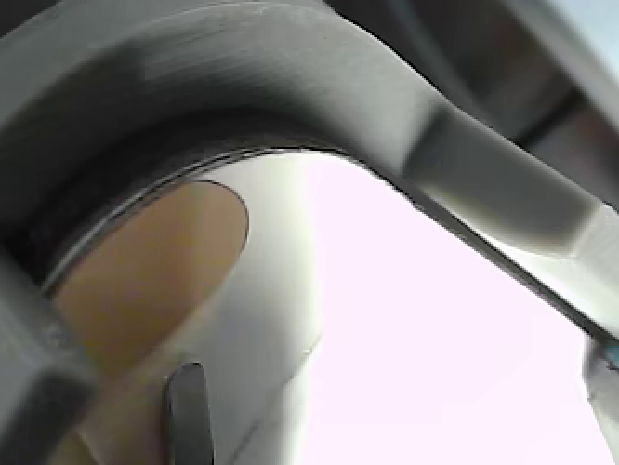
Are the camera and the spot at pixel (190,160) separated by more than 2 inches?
Yes

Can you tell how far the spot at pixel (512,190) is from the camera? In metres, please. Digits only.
0.125

